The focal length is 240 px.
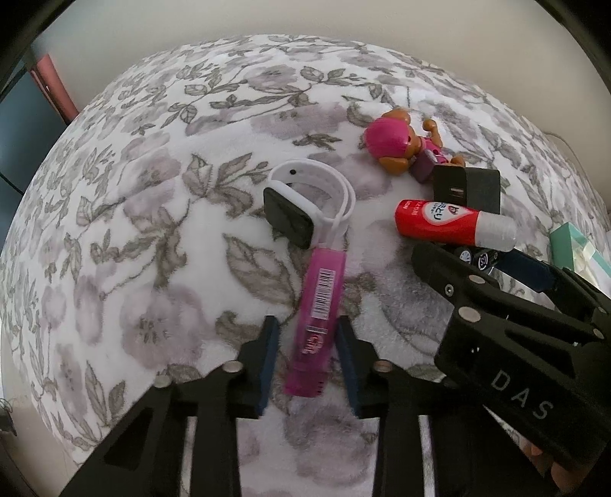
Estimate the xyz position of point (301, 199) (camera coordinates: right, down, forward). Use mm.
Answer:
(-2, -31, 113)

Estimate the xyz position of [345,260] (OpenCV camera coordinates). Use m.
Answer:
(0.022, -0.001, 0.124)

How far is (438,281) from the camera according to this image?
0.303 feet

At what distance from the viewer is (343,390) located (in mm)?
113

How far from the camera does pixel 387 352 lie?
119 mm

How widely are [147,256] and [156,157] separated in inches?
3.52

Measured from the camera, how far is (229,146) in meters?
0.162

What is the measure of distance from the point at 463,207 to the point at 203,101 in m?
0.264

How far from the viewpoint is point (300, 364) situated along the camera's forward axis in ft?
0.359

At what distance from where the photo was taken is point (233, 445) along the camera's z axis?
1.68 inches

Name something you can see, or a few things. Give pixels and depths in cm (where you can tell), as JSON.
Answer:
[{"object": "pink tube", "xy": [319, 310], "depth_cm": 11.4}, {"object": "white-band watch", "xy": [306, 203]}, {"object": "blanket", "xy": [153, 268], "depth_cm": 13.5}]

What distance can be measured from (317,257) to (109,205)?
0.194m

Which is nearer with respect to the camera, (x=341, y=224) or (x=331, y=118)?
(x=341, y=224)

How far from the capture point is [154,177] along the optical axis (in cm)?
15.7

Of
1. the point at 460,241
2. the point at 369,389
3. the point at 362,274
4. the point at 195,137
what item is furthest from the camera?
the point at 195,137

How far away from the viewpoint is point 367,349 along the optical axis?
90mm

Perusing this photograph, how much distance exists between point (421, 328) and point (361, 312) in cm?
3.8

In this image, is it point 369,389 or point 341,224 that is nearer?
point 369,389
